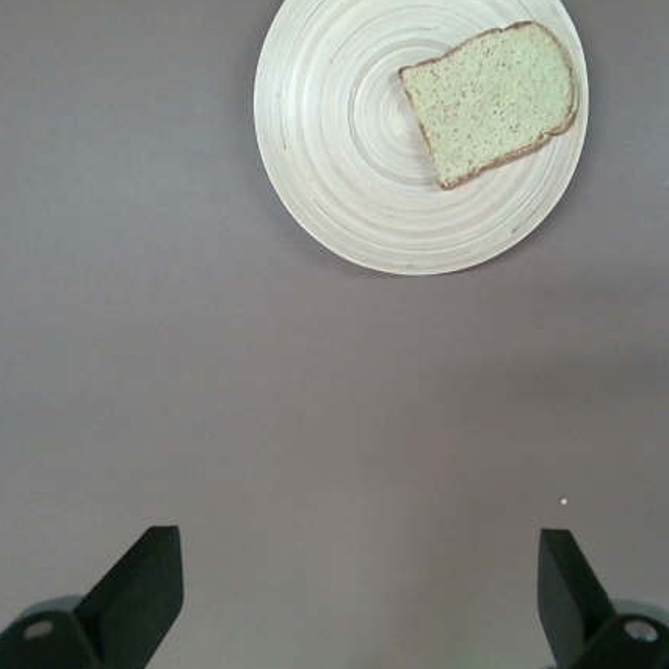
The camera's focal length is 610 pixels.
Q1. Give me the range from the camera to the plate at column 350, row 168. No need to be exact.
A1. 58 centimetres

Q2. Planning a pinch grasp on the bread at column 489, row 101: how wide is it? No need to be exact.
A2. 14 centimetres

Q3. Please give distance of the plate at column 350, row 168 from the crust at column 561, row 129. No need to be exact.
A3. 20 centimetres

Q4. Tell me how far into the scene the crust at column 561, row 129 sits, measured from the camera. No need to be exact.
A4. 54 centimetres

